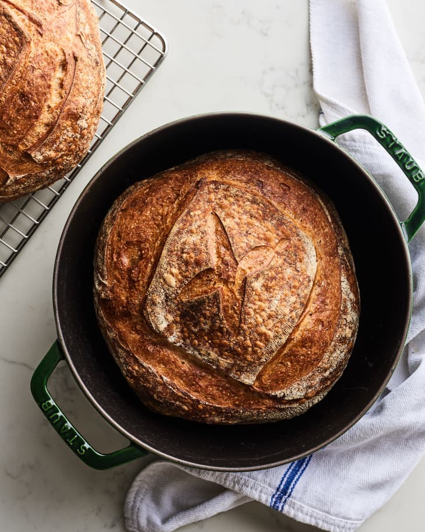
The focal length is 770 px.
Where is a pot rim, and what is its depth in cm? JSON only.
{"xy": [76, 210], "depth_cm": 56.8}
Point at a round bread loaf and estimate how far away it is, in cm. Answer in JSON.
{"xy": [226, 290], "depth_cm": 55.5}
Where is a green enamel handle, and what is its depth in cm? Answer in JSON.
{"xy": [66, 423], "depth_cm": 56.9}
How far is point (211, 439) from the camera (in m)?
0.611
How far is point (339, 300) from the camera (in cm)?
58.1
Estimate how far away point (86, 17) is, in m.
0.588
